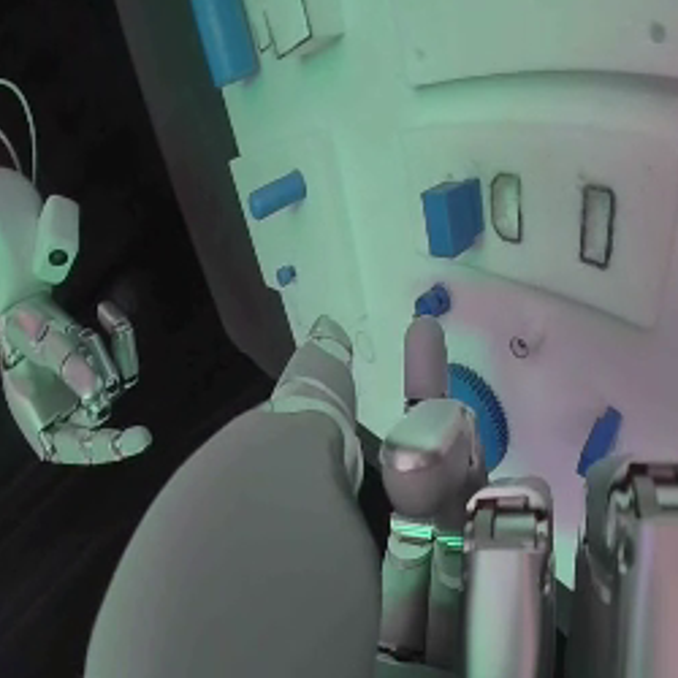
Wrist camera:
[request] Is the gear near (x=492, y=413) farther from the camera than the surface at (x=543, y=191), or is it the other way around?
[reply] Between the gear near (x=492, y=413) and the surface at (x=543, y=191), the more distant from the lens is the gear near (x=492, y=413).
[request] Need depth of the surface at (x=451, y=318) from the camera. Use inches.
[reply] The surface at (x=451, y=318) has a depth from the camera of 8 inches.
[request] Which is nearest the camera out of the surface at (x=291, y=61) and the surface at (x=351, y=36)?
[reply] Between the surface at (x=291, y=61) and the surface at (x=351, y=36), the one that comes first in depth is the surface at (x=351, y=36).
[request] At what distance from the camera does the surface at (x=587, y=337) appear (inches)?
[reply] The camera sees the surface at (x=587, y=337) at a depth of 5 inches.
